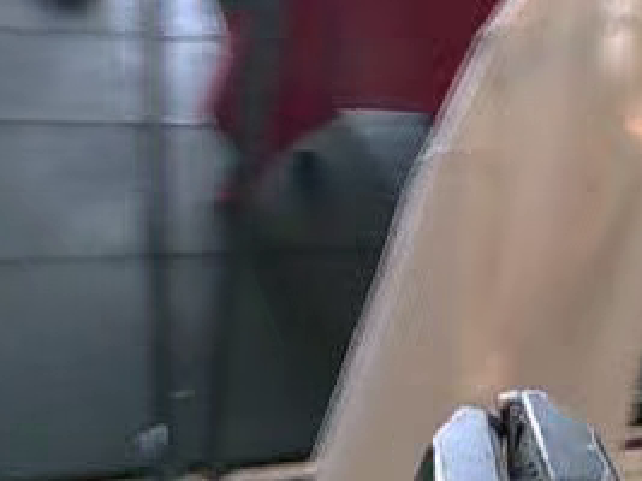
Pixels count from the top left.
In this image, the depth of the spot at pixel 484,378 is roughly 0.524m.
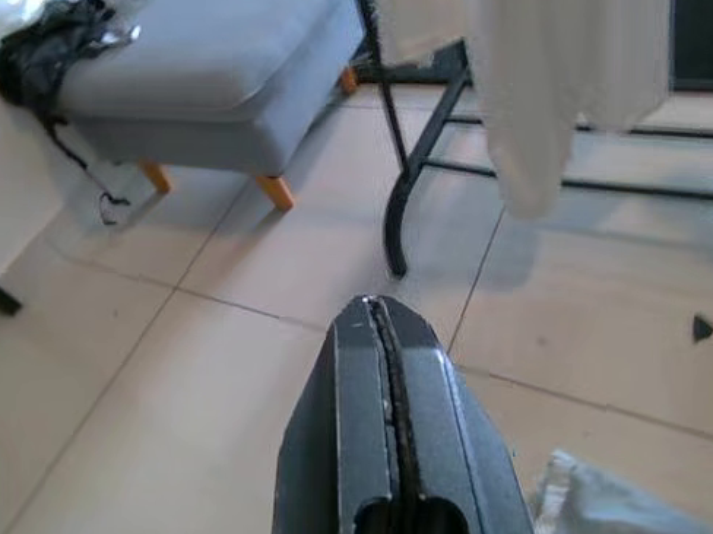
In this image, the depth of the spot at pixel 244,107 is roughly 0.896m.
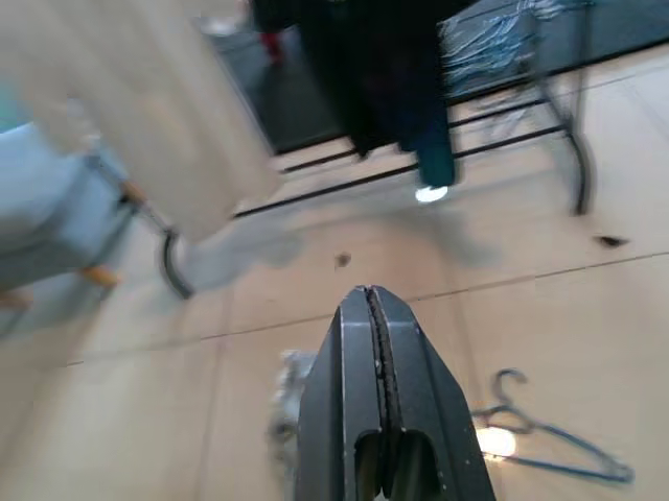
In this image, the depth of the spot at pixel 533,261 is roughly 0.877m.
